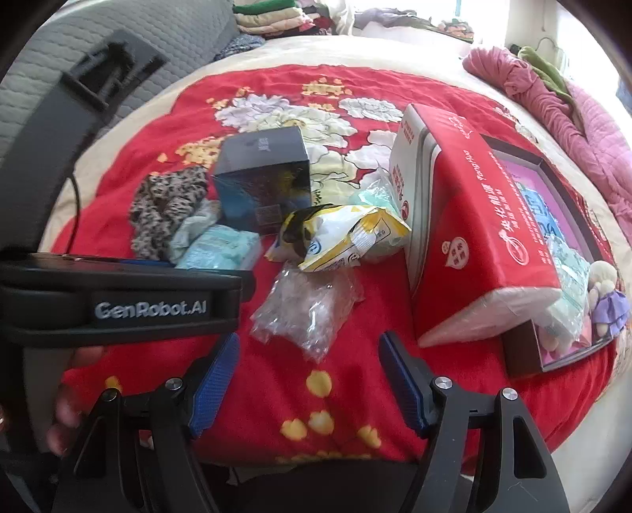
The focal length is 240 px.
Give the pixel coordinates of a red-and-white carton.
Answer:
(466,221)

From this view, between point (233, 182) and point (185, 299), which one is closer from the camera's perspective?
point (185, 299)

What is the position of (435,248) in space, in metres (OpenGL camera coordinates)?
(0.072, 0.013, -0.129)

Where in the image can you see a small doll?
(604,296)

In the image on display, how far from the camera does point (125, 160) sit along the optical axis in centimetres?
27.9

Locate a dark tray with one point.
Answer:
(561, 221)

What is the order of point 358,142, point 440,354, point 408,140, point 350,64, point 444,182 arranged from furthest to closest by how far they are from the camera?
point 350,64
point 358,142
point 408,140
point 440,354
point 444,182

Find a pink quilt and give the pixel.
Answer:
[585, 118]

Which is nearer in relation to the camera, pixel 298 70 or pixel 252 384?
pixel 252 384

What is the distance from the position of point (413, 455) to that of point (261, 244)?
0.659 feet

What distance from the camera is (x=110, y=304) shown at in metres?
0.047

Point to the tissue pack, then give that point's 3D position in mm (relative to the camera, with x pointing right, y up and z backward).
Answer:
(221,249), at (-65, 15, -169)

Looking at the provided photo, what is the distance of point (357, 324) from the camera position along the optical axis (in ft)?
0.522

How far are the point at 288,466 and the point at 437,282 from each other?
169 mm

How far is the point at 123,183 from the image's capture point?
0.273 m

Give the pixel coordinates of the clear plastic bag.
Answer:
(308, 312)

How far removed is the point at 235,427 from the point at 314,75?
60.2 cm

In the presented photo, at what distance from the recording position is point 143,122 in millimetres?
403

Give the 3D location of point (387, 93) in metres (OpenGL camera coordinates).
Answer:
(0.149, 0.345, -0.367)

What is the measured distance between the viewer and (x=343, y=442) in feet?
0.422

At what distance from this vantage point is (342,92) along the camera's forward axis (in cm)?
36.8

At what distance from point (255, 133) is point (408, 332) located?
20.7cm

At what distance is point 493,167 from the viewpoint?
120 millimetres
